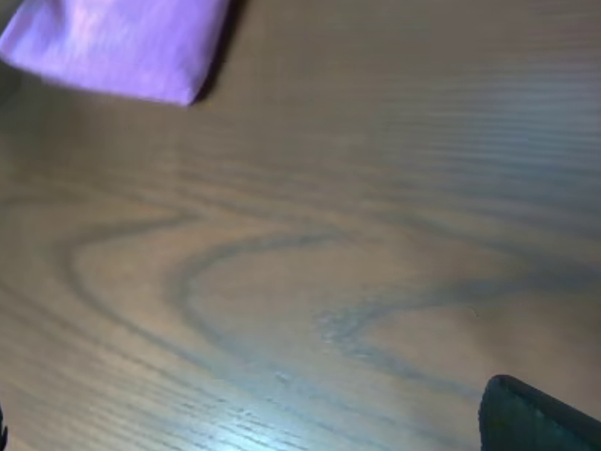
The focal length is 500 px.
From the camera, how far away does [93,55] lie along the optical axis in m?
0.294

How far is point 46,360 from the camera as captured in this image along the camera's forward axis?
288 millimetres

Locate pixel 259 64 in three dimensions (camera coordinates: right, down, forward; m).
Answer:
(-0.026, -0.097, 0.301)

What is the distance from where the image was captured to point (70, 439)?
0.266 metres

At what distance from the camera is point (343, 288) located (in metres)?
0.244

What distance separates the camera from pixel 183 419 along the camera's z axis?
0.249 metres

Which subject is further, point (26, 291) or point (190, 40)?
point (26, 291)

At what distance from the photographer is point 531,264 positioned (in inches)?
8.75

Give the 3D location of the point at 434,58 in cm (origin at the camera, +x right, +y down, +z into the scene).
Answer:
(6.7, -8.5, 26.5)

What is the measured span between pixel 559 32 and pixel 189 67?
0.189 meters

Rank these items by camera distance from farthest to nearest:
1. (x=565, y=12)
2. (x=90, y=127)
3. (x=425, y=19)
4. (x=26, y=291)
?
(x=90, y=127) → (x=26, y=291) → (x=425, y=19) → (x=565, y=12)

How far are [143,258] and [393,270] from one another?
14.5 centimetres

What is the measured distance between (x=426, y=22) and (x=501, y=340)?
16.6cm

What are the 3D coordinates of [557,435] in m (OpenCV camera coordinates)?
(0.038, 0.031, 0.078)

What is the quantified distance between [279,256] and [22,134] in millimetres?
242

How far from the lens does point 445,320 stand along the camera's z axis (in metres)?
0.226

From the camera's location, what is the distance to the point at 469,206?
237 millimetres

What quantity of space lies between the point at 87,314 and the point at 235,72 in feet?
0.576

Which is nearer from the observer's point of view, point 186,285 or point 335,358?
point 335,358

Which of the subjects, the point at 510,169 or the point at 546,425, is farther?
the point at 510,169

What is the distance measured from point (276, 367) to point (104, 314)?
0.115 m

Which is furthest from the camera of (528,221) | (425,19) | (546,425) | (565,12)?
(425,19)

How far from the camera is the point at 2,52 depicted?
301mm
